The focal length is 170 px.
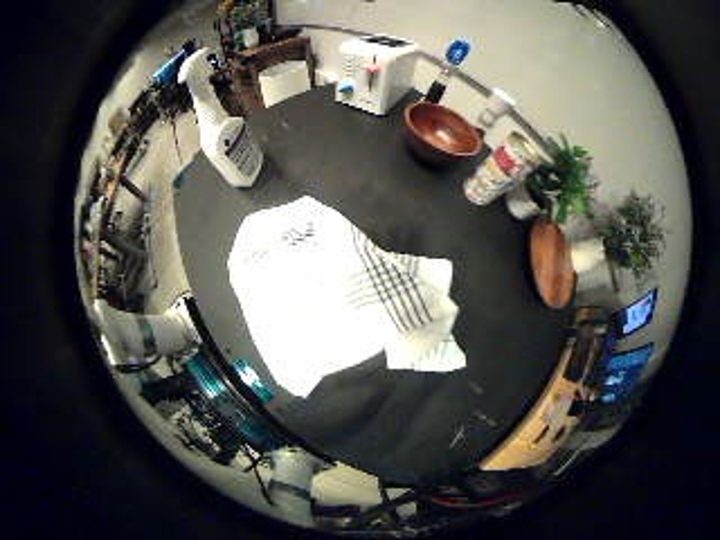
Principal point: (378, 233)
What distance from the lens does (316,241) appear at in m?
0.260

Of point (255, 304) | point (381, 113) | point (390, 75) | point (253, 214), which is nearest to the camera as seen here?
point (255, 304)

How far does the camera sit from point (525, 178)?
0.319m

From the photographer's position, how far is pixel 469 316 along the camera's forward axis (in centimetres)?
27.9

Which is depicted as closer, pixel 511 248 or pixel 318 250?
pixel 318 250

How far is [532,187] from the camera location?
30.5 cm

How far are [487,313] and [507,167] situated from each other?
0.286m

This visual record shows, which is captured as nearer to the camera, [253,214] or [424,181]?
[253,214]

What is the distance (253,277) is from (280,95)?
0.972 m

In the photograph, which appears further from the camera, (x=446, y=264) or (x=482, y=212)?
(x=482, y=212)

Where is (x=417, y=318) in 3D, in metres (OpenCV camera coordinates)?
(0.045, 0.116, 0.200)

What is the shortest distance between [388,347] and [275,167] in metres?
0.406

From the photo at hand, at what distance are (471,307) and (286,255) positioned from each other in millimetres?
346

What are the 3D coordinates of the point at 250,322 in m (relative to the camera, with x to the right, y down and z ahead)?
(-0.210, 0.151, 0.202)

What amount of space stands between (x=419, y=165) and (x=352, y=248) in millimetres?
270

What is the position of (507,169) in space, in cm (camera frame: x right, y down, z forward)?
(23.0, -10.8, 25.8)

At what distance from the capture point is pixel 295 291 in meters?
0.234

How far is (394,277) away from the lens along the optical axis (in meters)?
0.209

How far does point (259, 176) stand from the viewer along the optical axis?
30.6cm

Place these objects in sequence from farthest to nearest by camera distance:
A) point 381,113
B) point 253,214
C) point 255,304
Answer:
point 381,113
point 253,214
point 255,304

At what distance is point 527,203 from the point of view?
1.035 feet

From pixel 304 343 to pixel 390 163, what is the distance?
0.384m

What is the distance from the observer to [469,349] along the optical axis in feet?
0.836
